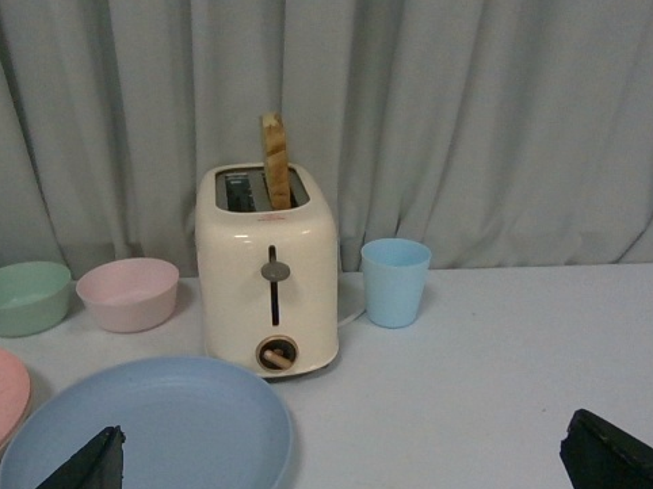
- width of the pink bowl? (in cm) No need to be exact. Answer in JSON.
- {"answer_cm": 11}
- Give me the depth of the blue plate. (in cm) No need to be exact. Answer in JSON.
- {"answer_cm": 48}
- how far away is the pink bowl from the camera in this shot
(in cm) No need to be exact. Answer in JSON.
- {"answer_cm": 68}
